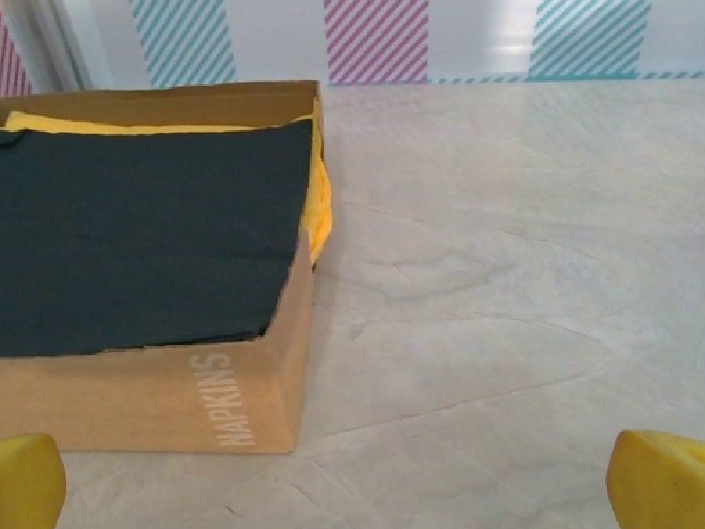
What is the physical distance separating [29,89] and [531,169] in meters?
0.443

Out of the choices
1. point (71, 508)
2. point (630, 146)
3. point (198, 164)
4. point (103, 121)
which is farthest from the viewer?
point (630, 146)

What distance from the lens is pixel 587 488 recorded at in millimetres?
176

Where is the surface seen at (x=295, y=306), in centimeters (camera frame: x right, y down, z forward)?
(-2.0, 1.4, 18.7)

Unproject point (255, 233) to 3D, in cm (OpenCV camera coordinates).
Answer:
(-4.3, -1.4, 24.2)

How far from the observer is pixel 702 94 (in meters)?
0.404

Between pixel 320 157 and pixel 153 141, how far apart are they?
0.104 m

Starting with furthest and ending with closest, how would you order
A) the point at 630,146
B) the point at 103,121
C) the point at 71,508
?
the point at 630,146 → the point at 103,121 → the point at 71,508

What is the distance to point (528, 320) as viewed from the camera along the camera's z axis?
0.235m

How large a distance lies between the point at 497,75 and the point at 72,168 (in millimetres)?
357

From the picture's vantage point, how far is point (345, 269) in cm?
26.9

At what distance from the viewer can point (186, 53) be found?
1.612 ft

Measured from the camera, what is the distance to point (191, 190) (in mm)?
271

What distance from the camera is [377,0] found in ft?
1.479

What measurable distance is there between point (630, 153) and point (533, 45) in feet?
0.551

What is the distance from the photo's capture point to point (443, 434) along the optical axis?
0.636 feet

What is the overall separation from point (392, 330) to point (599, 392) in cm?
8.2

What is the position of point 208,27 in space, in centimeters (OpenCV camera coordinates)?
(-12.8, -21.2, 47.6)

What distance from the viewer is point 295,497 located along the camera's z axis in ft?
0.583

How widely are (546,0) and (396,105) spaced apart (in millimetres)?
153

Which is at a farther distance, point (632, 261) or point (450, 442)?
point (632, 261)

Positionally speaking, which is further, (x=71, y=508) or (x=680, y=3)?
(x=680, y=3)
